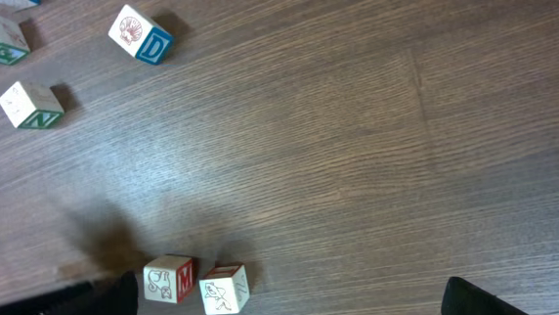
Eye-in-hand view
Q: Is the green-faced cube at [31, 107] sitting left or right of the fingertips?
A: left
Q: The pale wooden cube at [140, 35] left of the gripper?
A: yes
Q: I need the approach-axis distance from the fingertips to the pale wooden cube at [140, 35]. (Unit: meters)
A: 0.199
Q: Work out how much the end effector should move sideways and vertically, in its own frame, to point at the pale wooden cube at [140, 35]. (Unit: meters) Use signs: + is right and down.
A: (-0.120, -0.068)
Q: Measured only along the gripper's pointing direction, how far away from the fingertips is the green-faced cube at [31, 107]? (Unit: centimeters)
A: 20.1
